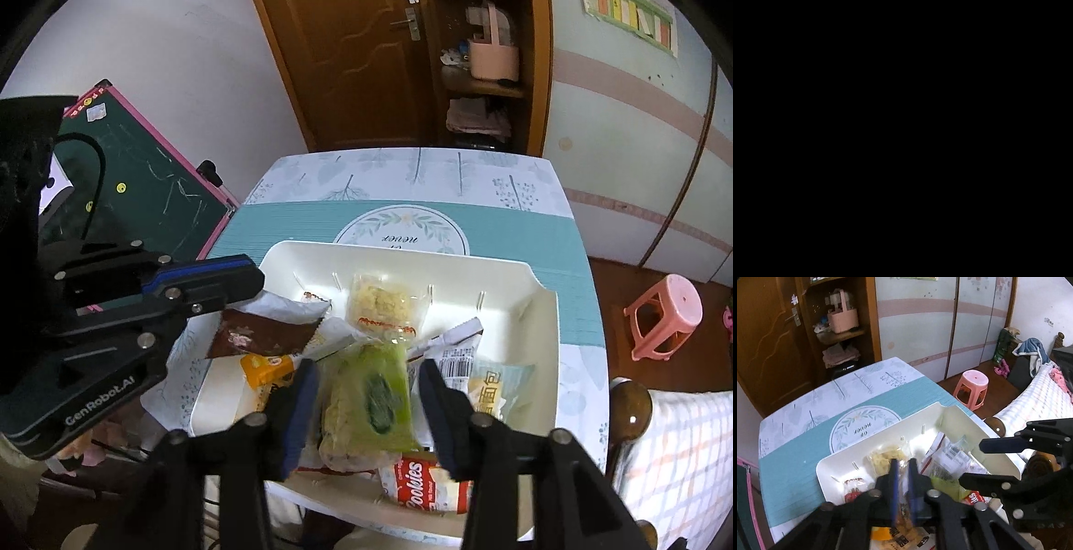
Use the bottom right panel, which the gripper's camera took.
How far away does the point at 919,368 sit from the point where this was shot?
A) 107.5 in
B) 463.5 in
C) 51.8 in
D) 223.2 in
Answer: C
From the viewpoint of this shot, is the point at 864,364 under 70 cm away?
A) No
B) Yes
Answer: A
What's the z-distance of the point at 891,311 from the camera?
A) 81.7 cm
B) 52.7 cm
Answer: A
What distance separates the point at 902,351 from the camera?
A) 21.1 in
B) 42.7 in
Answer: B
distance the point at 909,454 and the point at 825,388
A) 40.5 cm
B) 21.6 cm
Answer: A
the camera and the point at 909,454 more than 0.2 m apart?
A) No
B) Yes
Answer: B
